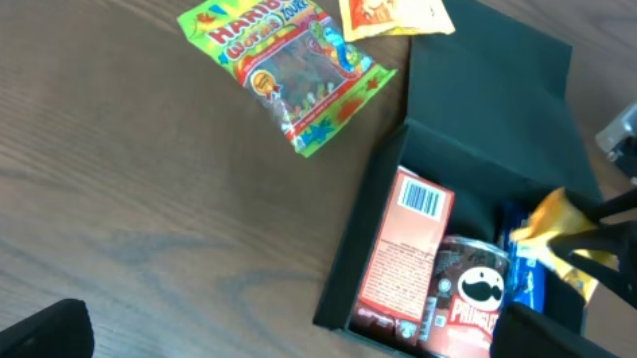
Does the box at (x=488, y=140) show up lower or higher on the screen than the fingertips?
higher
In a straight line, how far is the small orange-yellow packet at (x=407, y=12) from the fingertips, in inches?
17.6
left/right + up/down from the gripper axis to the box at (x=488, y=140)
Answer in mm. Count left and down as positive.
[-179, 76]
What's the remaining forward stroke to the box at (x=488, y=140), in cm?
29.4
